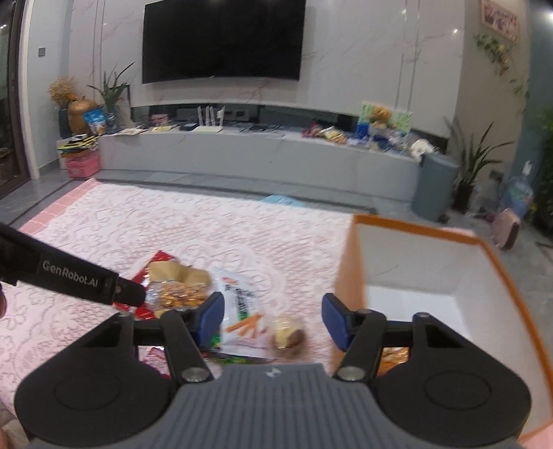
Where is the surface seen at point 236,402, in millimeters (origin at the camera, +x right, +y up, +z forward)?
(-8, -37, 47)

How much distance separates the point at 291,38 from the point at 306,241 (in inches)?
59.06

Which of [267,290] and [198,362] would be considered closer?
[198,362]

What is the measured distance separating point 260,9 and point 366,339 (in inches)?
73.05

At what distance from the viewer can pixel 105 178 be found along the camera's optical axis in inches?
67.95

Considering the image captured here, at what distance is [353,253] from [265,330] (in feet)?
0.435

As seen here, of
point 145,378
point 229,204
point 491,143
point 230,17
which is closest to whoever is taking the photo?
point 145,378

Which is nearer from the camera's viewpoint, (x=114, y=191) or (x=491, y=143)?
(x=114, y=191)

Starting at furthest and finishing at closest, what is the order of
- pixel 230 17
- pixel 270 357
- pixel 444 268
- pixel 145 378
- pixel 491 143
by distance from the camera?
pixel 491 143
pixel 230 17
pixel 444 268
pixel 270 357
pixel 145 378

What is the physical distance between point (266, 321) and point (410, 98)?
183.0cm

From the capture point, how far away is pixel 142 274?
0.322m

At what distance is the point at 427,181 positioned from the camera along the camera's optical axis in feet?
4.585

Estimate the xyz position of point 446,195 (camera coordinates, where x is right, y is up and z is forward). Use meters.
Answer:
(1.020, 0.183, 1.360)

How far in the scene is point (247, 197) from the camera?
5.033 ft

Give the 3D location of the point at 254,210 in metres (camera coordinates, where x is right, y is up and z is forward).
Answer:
(-0.045, 0.029, 0.545)

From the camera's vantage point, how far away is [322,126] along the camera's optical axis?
5.880ft

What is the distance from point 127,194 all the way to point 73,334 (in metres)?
0.410

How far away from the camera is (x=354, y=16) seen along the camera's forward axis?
1285 millimetres

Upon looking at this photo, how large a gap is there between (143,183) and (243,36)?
3.904 ft

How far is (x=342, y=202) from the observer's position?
1.557 meters

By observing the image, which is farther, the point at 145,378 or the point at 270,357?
the point at 270,357

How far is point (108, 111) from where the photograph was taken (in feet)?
5.568

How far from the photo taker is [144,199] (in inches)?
22.09
